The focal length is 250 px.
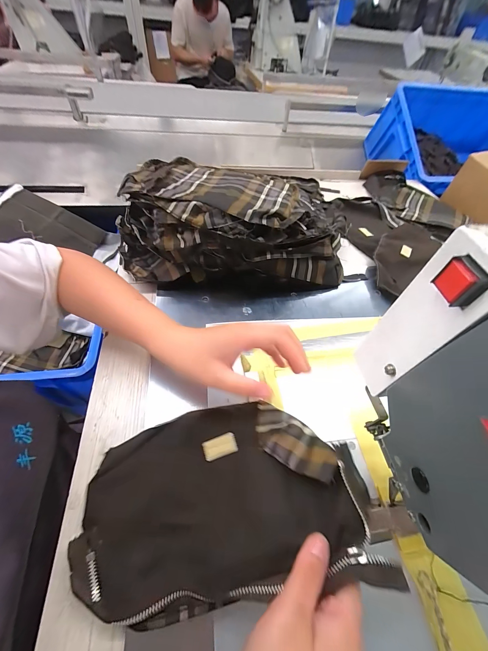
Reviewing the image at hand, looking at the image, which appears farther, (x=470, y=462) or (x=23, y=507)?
(x=23, y=507)

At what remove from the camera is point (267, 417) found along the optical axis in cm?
28.4

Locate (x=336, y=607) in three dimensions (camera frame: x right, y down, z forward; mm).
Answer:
(60, 182, 164)

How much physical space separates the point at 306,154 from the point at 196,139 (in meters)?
0.407

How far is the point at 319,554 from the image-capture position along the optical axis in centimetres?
18.5

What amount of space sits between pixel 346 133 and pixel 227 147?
0.511 m

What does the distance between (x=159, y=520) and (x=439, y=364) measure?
0.855 feet

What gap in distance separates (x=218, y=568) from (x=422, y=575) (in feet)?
0.606

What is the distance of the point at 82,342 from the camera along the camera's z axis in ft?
2.016

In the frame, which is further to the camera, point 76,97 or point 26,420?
point 76,97

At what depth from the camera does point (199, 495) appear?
0.243 m

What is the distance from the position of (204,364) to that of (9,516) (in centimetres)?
17.9

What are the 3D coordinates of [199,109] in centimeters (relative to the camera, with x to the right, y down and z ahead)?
(-17.3, -83.5, 98.6)

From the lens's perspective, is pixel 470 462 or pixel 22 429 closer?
pixel 470 462

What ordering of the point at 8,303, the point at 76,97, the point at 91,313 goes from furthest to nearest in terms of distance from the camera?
1. the point at 76,97
2. the point at 91,313
3. the point at 8,303

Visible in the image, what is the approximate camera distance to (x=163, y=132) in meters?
0.926

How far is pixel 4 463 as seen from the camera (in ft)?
0.656

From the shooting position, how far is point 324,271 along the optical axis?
0.434 m

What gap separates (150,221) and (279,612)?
0.445 meters

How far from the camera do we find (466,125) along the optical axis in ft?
3.096

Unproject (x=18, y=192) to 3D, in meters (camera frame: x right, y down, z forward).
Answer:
(-0.589, -0.348, 0.667)

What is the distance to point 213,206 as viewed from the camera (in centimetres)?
35.0

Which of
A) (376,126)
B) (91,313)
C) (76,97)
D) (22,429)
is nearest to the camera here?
(22,429)
